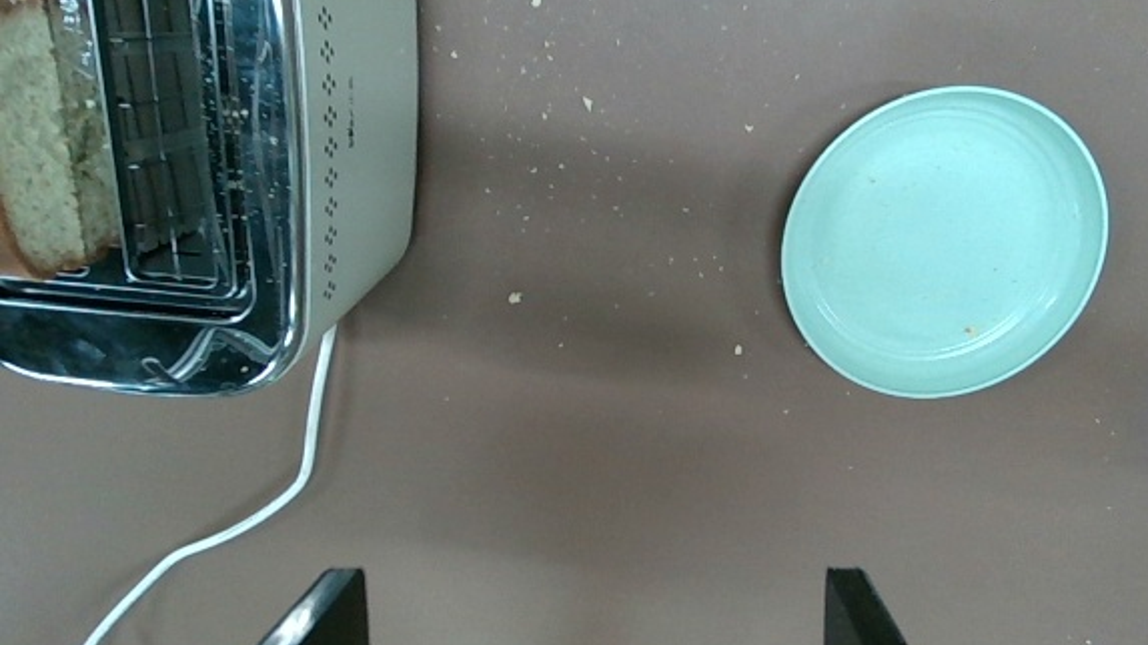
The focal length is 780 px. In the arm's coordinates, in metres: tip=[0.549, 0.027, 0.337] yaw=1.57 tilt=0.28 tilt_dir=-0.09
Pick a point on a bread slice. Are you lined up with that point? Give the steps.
Bread slice: pixel (39, 123)
Where the gripper would land: (643, 192)
Offset right in the picture ~ -0.208 m
Offset up in the picture ~ 0.079 m
Picture right, in the arm's axes = (cos(yaw), sin(yaw)) = (cos(1.57), sin(1.57)) = (0.001, 1.000)
Picture up, in the arm's axes = (-sin(yaw), cos(yaw)) = (-1.000, 0.001)
Move = offset right * picture right + offset up * picture up = -0.208 * (0.001, 1.000) + 0.079 * (-1.000, 0.001) = (-0.079, -0.208) m
Goal = tip + move = (0.549, 0.027) + (-0.079, -0.208) = (0.470, -0.181) m
Length of the move = sqrt((-0.079)**2 + (-0.208)**2) = 0.222 m
Lined up (within 0.02 m)? 0.222 >= 0.02, so no
